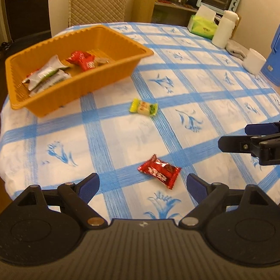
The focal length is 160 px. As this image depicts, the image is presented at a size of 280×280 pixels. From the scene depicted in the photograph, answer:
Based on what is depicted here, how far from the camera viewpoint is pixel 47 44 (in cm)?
28.6

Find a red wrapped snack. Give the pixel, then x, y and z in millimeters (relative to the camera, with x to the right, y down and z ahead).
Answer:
[159,171], at (27, 42, 213)

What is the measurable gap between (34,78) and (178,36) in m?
0.534

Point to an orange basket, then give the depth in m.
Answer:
(39, 108), 0.220 m

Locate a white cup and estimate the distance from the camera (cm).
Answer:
(254,61), 43.4 cm

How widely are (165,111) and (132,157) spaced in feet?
0.371

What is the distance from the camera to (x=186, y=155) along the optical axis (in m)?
0.246

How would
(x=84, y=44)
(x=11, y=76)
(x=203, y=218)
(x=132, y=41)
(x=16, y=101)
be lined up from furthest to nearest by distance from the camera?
1. (x=84, y=44)
2. (x=132, y=41)
3. (x=11, y=76)
4. (x=16, y=101)
5. (x=203, y=218)

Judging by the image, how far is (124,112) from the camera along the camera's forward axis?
275 mm

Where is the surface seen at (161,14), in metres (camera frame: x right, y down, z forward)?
(0.191, -1.182, 1.159)

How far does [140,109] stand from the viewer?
0.269 metres

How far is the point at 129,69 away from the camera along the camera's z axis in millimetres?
302

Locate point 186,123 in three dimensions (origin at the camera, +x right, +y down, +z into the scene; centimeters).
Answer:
(8.4, -3.0, 28.2)

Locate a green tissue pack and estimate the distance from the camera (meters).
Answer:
[204, 27], 0.552 meters

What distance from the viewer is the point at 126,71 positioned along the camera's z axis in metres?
0.303

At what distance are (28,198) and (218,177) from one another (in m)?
0.250

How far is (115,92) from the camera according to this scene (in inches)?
11.81

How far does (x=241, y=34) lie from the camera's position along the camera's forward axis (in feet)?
3.398

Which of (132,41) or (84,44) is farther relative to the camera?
(84,44)

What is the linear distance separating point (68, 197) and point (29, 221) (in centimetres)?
2.8

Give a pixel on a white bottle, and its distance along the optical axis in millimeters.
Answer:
[226,29], 479 millimeters

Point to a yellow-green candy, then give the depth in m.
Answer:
[143, 107], 0.271 m

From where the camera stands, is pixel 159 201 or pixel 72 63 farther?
pixel 72 63
